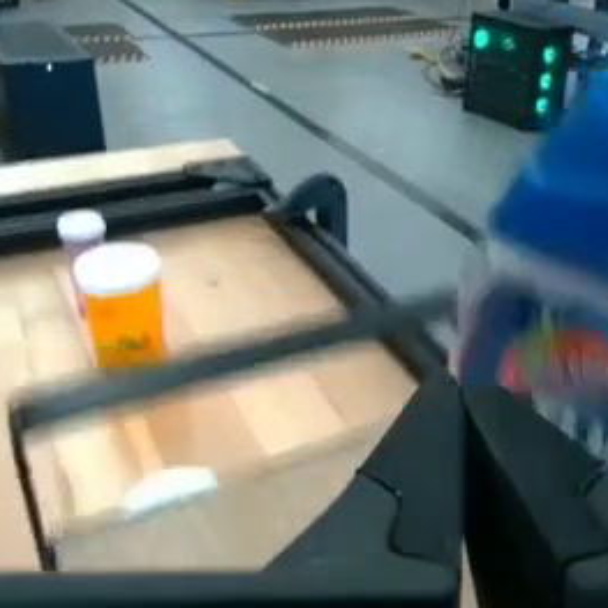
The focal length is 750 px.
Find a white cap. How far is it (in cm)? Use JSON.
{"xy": [116, 269], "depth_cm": 40.6}
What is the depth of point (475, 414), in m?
0.088
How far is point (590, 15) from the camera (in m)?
3.397
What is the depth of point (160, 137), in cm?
313.5
